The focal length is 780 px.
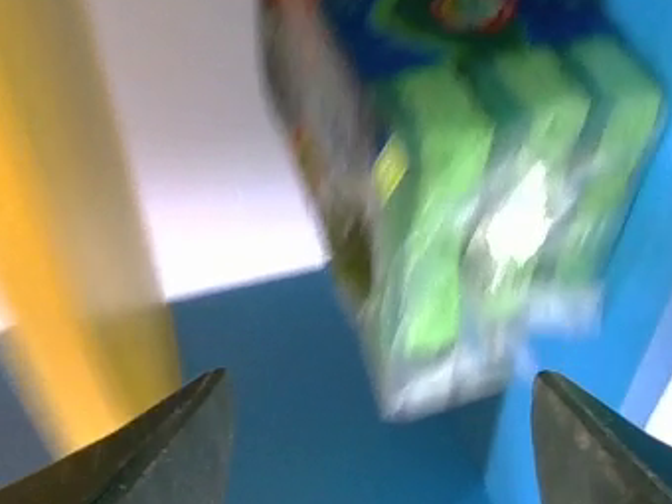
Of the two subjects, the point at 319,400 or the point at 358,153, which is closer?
the point at 358,153

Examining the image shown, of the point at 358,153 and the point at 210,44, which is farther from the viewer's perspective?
the point at 210,44

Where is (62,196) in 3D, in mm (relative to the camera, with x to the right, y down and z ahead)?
(-44, -9, 128)

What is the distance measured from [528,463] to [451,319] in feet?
0.445

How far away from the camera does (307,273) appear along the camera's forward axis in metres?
0.425

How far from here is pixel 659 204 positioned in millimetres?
172

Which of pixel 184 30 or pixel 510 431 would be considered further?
pixel 184 30

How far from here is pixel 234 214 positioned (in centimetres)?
43.0

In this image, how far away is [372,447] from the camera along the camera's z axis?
0.348m

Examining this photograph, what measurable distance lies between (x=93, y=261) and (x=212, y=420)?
40 mm

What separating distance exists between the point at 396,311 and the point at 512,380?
0.129 metres

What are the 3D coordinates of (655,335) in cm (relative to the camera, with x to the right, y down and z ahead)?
(8.0, 2.1, 19.0)

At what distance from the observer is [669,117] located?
16.2 cm

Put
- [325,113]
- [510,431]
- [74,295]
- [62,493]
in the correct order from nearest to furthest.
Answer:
1. [62,493]
2. [74,295]
3. [325,113]
4. [510,431]

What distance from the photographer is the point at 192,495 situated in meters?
0.119

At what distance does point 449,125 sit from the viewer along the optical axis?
0.485 feet

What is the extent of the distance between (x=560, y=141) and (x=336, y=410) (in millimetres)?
233

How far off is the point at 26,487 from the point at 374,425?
0.274 meters

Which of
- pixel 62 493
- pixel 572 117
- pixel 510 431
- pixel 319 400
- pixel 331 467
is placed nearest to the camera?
pixel 62 493

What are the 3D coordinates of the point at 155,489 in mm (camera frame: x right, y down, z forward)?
(-23, 31, 101)

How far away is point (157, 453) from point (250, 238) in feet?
1.122

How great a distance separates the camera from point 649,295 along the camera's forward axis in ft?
0.615

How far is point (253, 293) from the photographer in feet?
1.358
